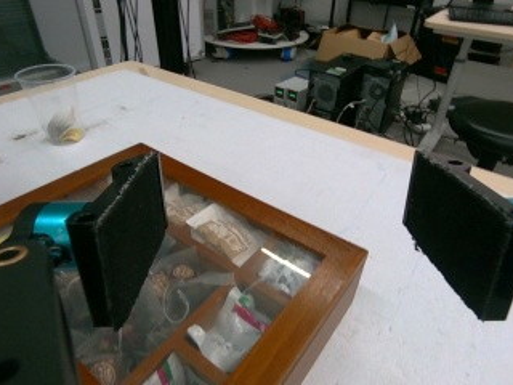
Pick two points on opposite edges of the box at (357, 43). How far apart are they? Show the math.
Physical size ≈ 64.2 cm
Edges: (321, 42), (414, 45)
Size in the image = √((414 − 321)² + (45 − 42)²) = 93 px
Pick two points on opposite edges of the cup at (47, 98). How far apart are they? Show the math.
Physical size ≈ 10.6 cm
Edges: (44, 64), (53, 144)
Size in the image = √((53 − 44)² + (144 − 64)²) = 81 px
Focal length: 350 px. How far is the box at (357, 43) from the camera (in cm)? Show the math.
Depth = focal length × physical size ÷ size in the image = 350 × 64.2 ÷ 93 = 241.6 cm
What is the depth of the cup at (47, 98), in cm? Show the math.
Depth = focal length × physical size ÷ size in the image = 350 × 10.6 ÷ 81 = 45.8 cm
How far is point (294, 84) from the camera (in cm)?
205.1
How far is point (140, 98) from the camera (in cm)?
61.6
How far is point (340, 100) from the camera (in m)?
1.673
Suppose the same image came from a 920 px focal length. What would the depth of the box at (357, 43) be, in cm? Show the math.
Depth = focal length × physical size ÷ size in the image = 920 × 64.2 ÷ 93 = 635.1 cm
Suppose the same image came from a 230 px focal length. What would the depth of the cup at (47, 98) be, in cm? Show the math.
Depth = focal length × physical size ÷ size in the image = 230 × 10.6 ÷ 81 = 30.1 cm
